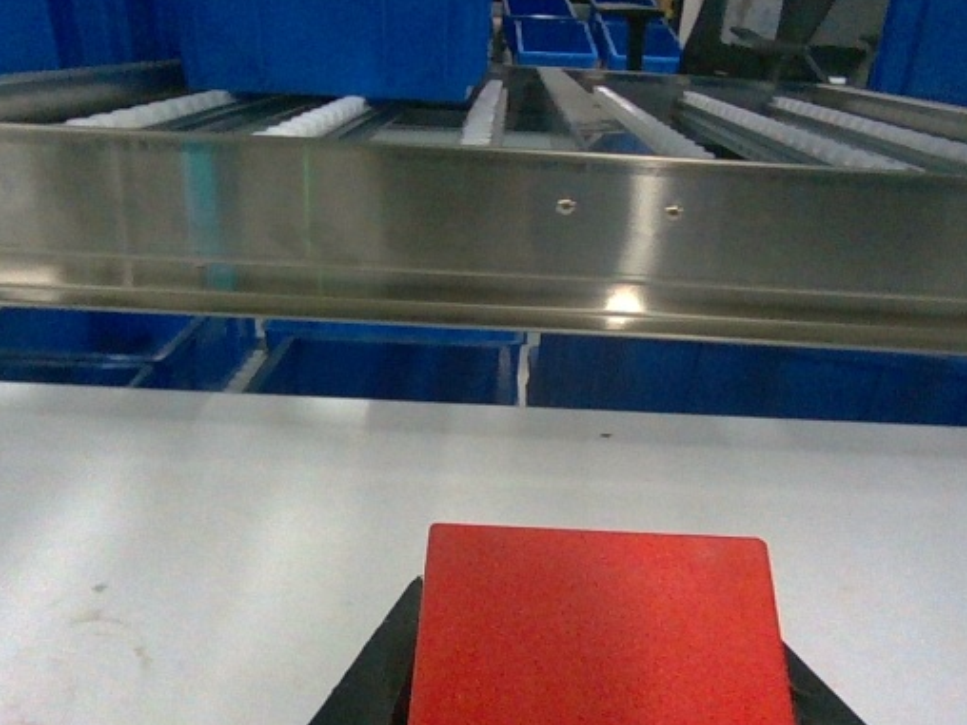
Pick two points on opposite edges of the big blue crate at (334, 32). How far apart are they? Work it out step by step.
Real span: about 33.4 cm
Opposite edges: (179, 32), (490, 32)
Span in the image = 490 - 179 = 311 px
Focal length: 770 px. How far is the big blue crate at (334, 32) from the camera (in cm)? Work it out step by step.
Distance from the camera = focal length * real span / span in the image = 770 * 33.4 / 311 = 82.7 cm
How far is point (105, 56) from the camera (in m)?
0.816
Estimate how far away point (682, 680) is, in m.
0.071
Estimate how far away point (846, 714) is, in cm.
7.3
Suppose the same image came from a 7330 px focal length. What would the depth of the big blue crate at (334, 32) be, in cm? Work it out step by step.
Distance from the camera = focal length * real span / span in the image = 7330 * 33.4 / 311 = 787.2 cm
